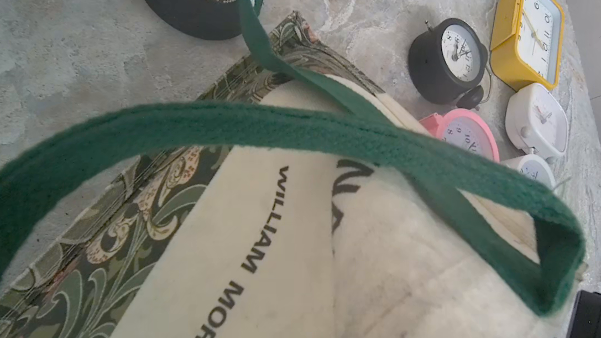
(1) For a 13 centimetres opening, is the black clock @ <448, 53> narrow enough?
A: Yes
B: No
Solution: A: Yes
(2) Please compare the black clock @ <448, 53> and the white alarm clock @ <536, 120> and say which is nearer to the camera.
A: the black clock
B: the white alarm clock
Solution: A: the black clock
(3) distance from the black clock @ <448, 53> to the white alarm clock @ <536, 120>?
A: 17 centimetres
B: 2 centimetres
C: 8 centimetres
D: 4 centimetres
Solution: A: 17 centimetres
